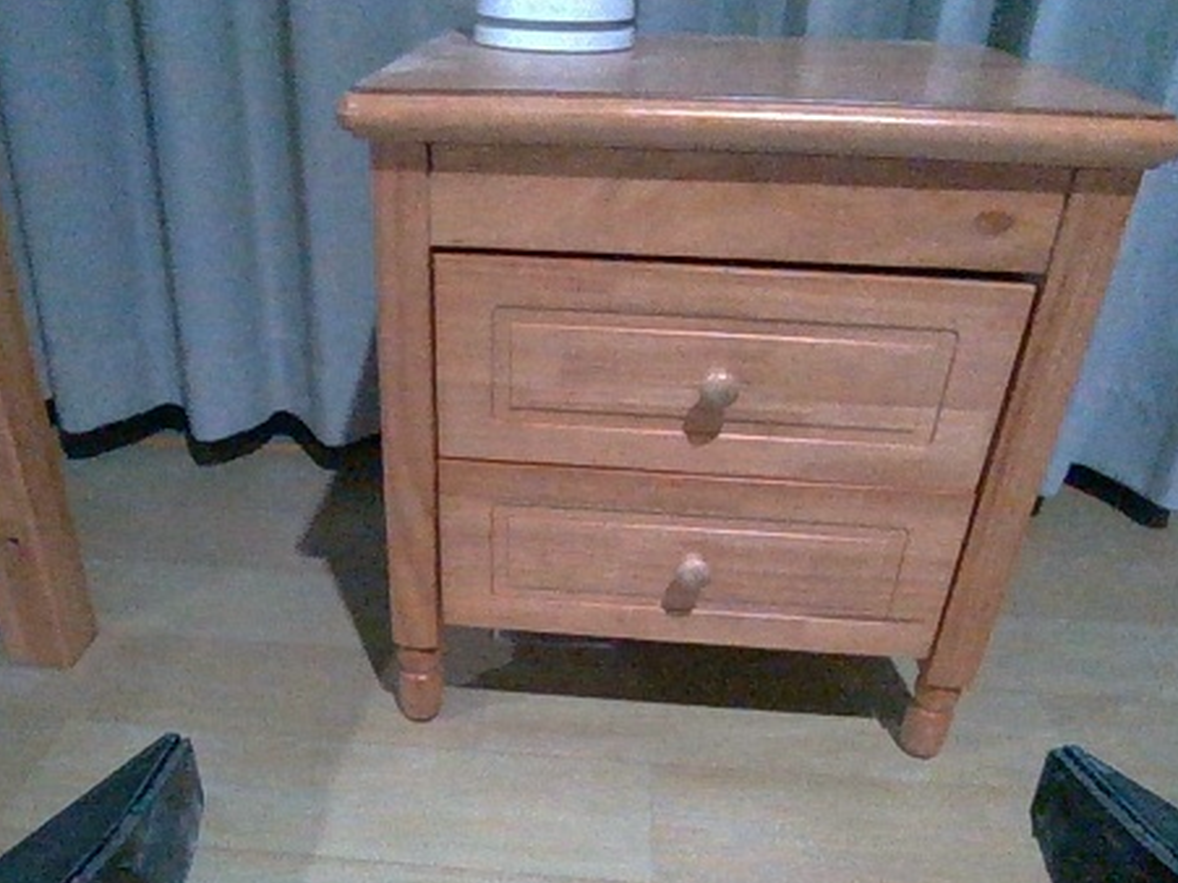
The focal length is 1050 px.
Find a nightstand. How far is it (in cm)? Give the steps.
Pixel: (737, 306)
Edges: (379, 358), (1061, 411)
Size in pixels = √((1061 − 379)² + (411 − 358)²) = 684 px
Actual size ≈ 42.5 cm
Depth = focal length × actual size ÷ size in pixels = 1050 × 42.5 ÷ 684 = 65.2 cm
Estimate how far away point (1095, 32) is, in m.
0.860
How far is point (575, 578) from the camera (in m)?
0.743
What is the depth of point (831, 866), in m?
0.738
